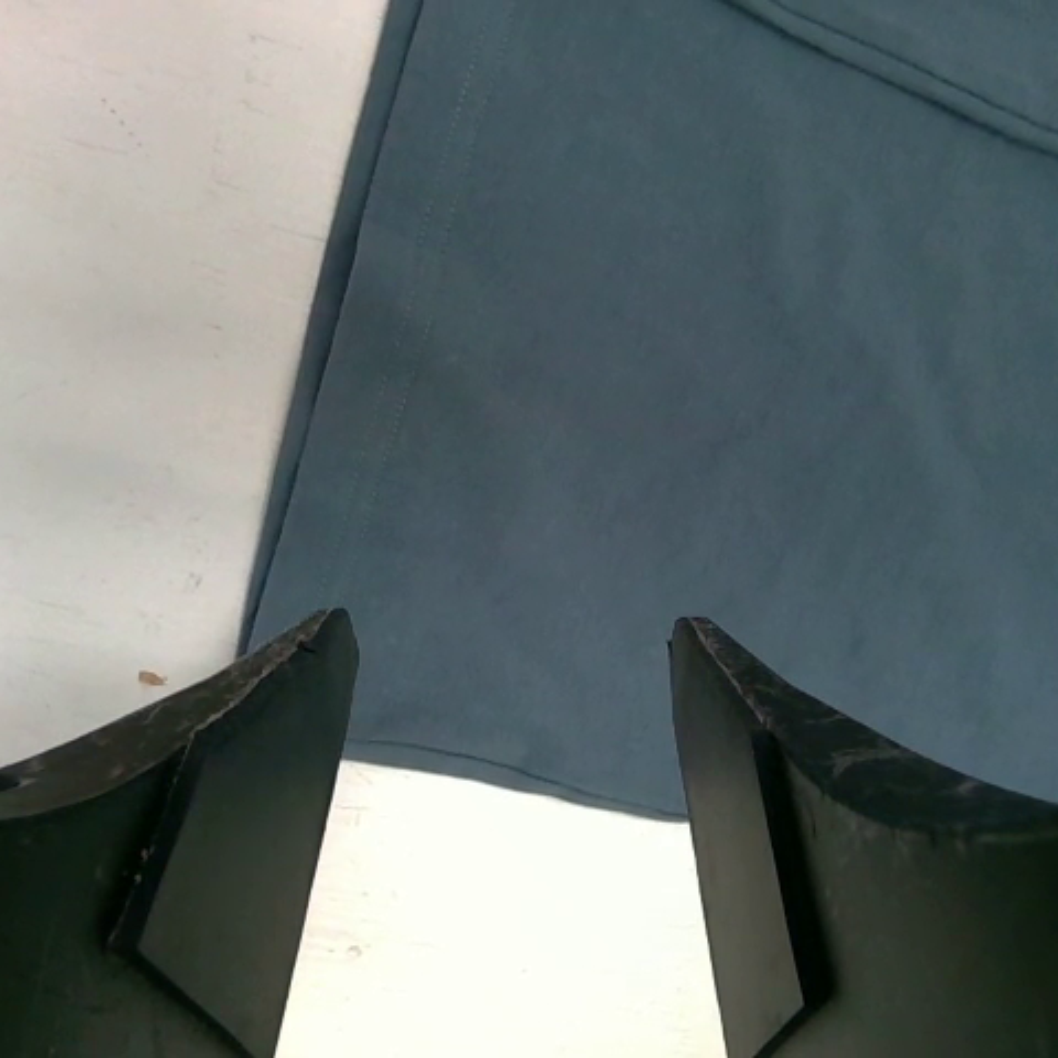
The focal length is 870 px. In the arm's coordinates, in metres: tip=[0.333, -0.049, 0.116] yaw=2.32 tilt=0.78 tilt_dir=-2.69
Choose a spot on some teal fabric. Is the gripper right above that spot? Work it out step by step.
Teal fabric: at (827, 329)
Where the gripper would land: (425, 546)
Gap right in the image ≈ 0.122 m
Gap up in the image ≈ 0.062 m
Image right, in the arm's axes = (cos(yaw), sin(yaw)) = (cos(2.32), sin(2.32)) = (-0.681, 0.732)
Image up, in the arm's axes = (-sin(yaw), cos(yaw)) = (-0.732, -0.681)
Move = gap right × image right + gap up × image up = 0.122 × (-0.681, 0.732) + 0.062 × (-0.732, -0.681) = (-0.128, 0.047) m
Target = tip + move = (0.333, -0.049) + (-0.128, 0.047) = (0.205, -0.002) m
Distance to move = √((-0.128)² + 0.047²) = 0.136 m
Lined up (within 0.02 m)? 0.136 ≥ 0.02, so no
